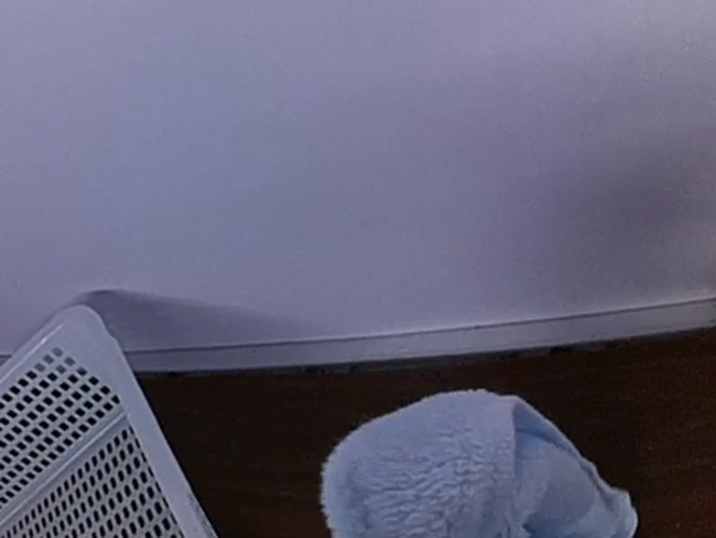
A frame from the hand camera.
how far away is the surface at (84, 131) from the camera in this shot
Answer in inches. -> 12.0 inches.
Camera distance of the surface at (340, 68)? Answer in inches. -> 10.1 inches.
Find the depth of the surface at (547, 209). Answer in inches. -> 12.6 inches.
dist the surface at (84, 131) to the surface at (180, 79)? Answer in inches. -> 3.0 inches.
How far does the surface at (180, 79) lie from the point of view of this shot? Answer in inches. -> 10.6 inches.
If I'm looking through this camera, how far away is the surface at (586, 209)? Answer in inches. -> 12.4 inches.
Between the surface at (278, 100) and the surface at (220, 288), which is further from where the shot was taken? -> The surface at (220, 288).
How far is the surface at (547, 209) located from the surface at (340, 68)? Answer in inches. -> 5.4 inches.
